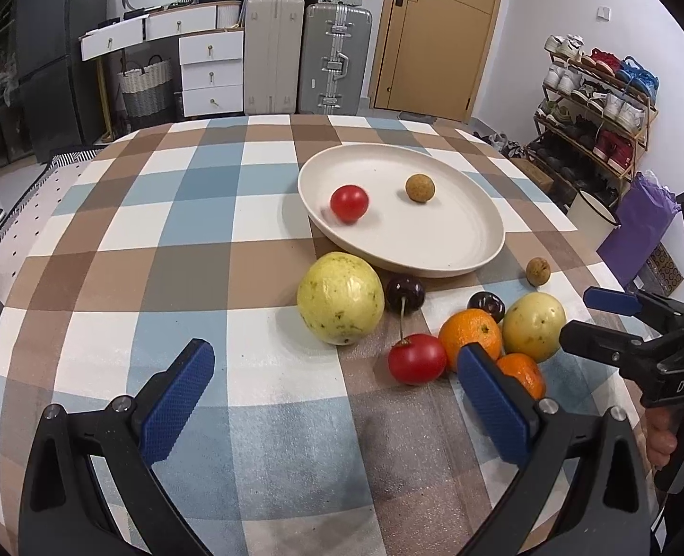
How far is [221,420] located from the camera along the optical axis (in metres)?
0.13

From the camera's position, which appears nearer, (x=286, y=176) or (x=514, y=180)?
(x=286, y=176)

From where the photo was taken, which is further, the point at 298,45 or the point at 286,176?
the point at 298,45

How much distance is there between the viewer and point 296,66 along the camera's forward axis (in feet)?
3.96

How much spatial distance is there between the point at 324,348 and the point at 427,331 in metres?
0.07

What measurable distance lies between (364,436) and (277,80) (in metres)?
1.61

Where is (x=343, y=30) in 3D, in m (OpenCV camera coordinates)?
(0.018, -1.222, 1.063)

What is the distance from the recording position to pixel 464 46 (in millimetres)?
1559

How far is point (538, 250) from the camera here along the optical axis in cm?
27.3

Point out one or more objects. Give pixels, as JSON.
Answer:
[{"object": "plate", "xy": [466, 264]}]

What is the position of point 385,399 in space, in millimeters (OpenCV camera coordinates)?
(25, 70, 155)

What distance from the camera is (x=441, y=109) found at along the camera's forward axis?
1997 millimetres

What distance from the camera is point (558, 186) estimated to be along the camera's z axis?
1.20 m

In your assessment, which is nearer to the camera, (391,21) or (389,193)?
(389,193)

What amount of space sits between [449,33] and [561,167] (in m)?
1.31

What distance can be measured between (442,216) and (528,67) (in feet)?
7.05

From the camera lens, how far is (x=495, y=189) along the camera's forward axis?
0.35 meters

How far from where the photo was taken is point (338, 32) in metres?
1.07
